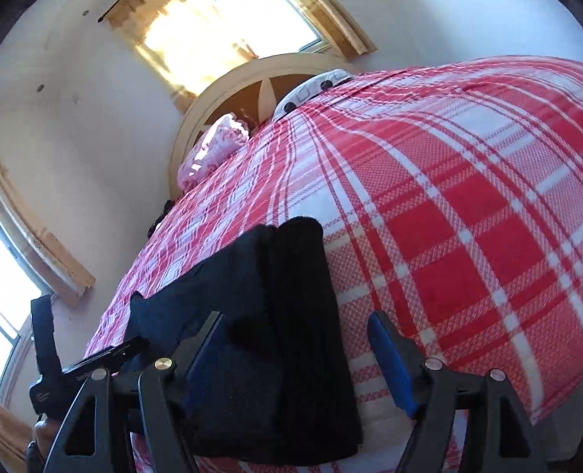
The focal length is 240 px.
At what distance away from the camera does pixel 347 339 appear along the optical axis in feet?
0.389

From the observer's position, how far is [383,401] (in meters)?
0.085

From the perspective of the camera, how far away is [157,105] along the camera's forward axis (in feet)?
5.226

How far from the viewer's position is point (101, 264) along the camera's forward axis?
58.50 inches

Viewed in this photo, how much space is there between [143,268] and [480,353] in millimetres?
799

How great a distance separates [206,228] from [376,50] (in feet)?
6.224

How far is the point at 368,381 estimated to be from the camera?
9.7 cm

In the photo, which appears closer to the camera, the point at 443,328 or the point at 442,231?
the point at 443,328

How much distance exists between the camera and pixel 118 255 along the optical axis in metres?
1.679

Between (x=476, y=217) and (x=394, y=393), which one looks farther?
(x=476, y=217)

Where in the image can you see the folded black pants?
(278, 334)

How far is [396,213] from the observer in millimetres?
141

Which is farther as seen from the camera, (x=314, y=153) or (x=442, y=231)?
(x=314, y=153)

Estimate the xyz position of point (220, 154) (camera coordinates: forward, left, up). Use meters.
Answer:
(1.331, 0.418, 0.487)

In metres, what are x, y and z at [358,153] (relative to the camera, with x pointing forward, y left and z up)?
(0.211, -0.062, 0.078)

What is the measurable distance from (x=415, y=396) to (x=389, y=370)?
0.077ft

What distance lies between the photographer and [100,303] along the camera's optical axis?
1323mm

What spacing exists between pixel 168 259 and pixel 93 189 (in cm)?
205.2
